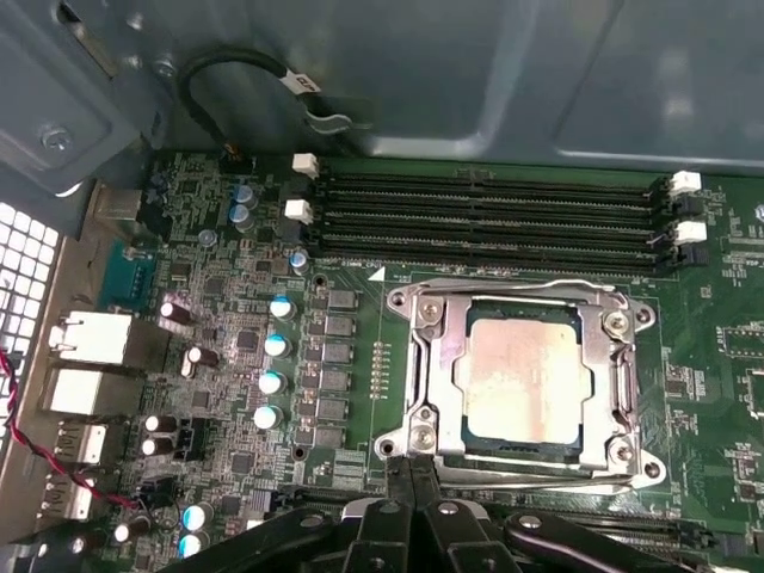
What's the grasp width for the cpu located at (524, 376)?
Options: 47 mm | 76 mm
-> 47 mm
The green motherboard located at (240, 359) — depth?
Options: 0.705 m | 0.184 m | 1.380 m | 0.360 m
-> 0.184 m
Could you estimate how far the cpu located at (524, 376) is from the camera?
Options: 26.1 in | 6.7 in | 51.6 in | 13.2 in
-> 6.7 in
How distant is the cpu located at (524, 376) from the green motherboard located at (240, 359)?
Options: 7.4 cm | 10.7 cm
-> 10.7 cm
